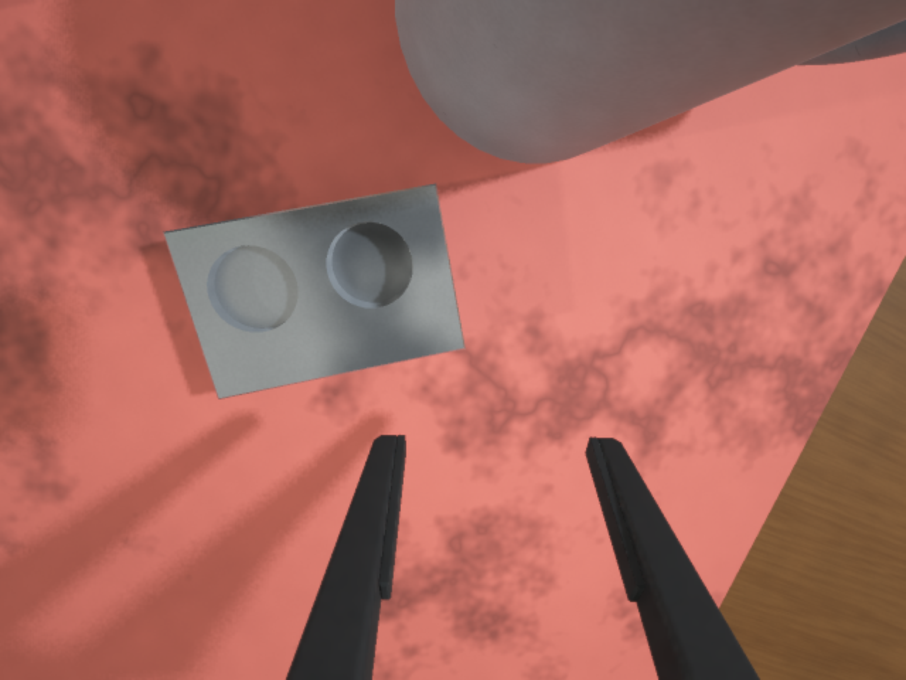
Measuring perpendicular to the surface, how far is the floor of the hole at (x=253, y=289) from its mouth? 0.5 centimetres
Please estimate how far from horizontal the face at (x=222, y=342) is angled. 0 degrees
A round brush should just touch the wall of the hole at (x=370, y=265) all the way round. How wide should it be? 2.3 centimetres
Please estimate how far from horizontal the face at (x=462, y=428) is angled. 0 degrees
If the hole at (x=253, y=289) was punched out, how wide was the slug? 2.3 centimetres
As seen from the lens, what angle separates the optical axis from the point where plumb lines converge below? 15 degrees
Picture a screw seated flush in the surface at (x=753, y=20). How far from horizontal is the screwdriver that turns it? 0 degrees
